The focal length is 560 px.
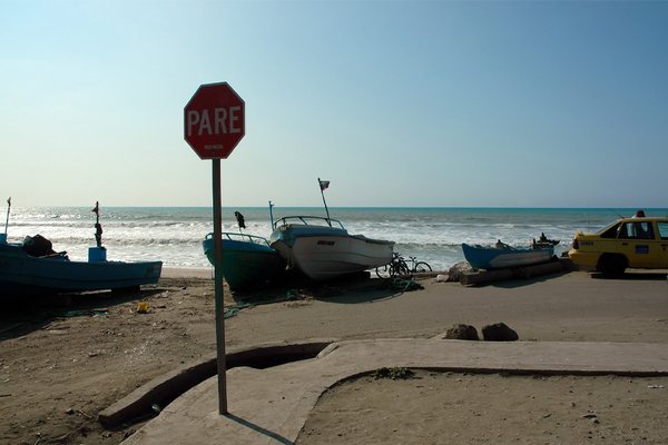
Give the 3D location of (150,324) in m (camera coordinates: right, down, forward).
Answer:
(-3.43, 1.91, 10.44)

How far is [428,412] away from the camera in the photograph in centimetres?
476

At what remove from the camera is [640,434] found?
13.7 feet

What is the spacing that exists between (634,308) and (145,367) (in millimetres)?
8855

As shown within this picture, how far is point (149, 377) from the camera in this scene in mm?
6406

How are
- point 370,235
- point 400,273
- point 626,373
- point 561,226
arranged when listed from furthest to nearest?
1. point 561,226
2. point 370,235
3. point 400,273
4. point 626,373

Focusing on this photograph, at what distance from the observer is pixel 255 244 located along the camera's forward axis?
50.8 feet

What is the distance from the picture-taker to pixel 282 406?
4.93 m

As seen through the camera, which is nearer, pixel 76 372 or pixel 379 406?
pixel 379 406

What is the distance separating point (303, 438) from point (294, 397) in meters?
0.91

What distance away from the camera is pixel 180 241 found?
40.7 m

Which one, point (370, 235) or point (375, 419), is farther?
point (370, 235)

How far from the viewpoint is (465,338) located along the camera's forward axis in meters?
7.57

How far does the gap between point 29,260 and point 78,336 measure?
3645mm

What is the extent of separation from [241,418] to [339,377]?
1.31 meters

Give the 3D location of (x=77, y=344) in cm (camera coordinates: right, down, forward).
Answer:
(-400, 190, 869)

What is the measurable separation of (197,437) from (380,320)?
606 centimetres

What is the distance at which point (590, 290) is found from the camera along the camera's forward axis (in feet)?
42.2

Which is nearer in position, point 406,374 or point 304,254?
point 406,374

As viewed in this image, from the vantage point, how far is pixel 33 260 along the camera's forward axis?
39.3ft

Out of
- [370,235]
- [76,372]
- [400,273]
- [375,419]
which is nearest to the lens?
[375,419]

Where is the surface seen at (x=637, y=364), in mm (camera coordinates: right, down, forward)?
(3226, 1510, 5926)

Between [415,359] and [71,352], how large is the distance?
16.9ft
